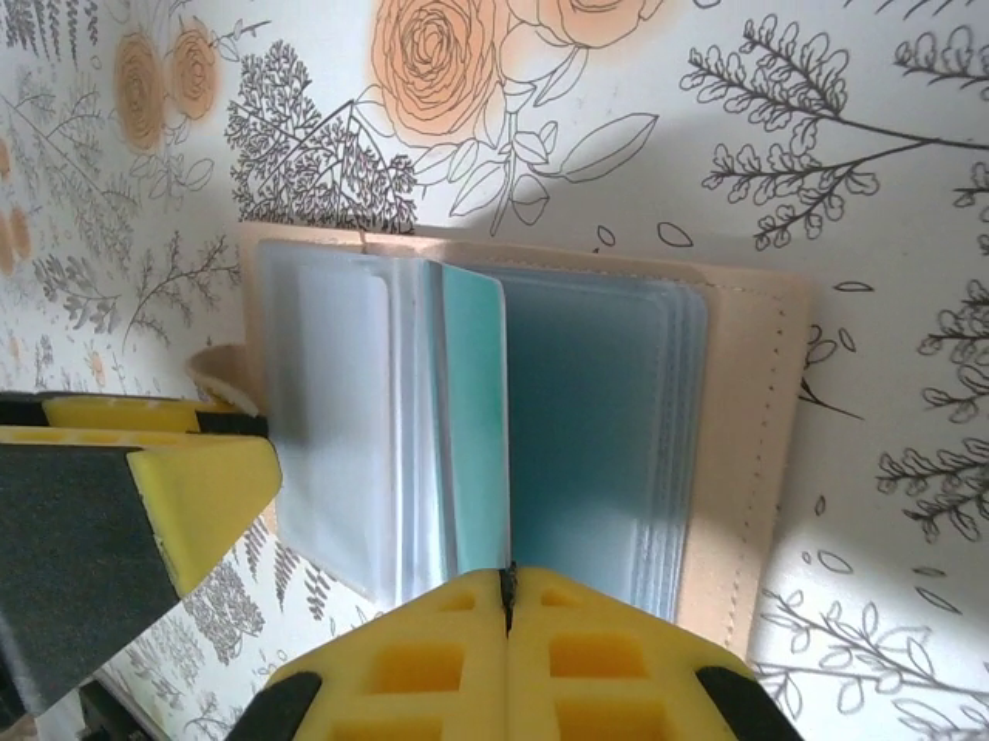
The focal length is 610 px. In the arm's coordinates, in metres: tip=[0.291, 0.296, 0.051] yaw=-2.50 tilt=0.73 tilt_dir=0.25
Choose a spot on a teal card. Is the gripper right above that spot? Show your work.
Teal card: at (476, 405)
Spot straight below the gripper: (609, 527)
Gap right in the picture ≈ -0.032 m
Gap up in the picture ≈ 0.021 m
Picture right, in the arm's axes = (cos(yaw), sin(yaw)) = (cos(-2.50), sin(-2.50)) = (-0.801, -0.598)
Picture up, in the arm's axes = (-sin(yaw), cos(yaw)) = (0.598, -0.801)
Move = gap right × picture right + gap up × picture up = -0.032 × (-0.801, -0.598) + 0.021 × (0.598, -0.801) = (0.038, 0.002) m
New position = tip + move = (0.291, 0.296) + (0.038, 0.002) = (0.329, 0.298) m
Distance to move = √(0.038² + 0.002²) = 0.038 m
Lined up (within 0.02 m)? 0.038 ≥ 0.02, so no
